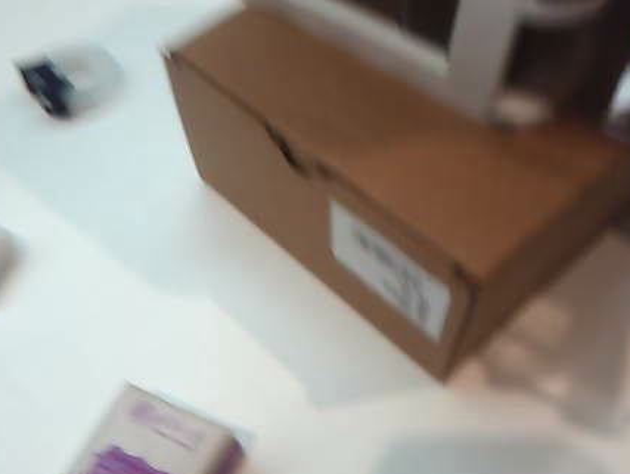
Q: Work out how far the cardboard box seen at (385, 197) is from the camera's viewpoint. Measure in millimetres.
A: About 239 mm from the camera.
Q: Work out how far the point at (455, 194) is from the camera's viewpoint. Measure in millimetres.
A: About 238 mm from the camera.
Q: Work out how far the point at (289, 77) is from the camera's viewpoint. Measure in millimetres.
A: About 275 mm from the camera.
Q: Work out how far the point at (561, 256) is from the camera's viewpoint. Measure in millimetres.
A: About 290 mm from the camera.
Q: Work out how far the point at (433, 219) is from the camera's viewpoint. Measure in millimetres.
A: About 233 mm from the camera.
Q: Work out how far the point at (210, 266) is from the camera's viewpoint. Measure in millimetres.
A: About 330 mm from the camera.
